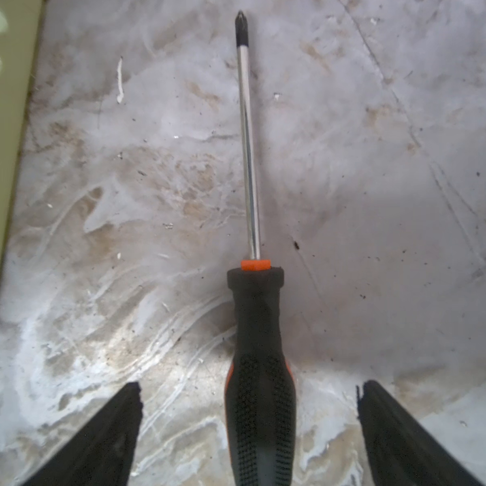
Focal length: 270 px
How much further along its pointing direction must the tool tip go to reach the level of the screwdriver at (258, 382)?
(1) 0.4 in (2) 0.8 in
1
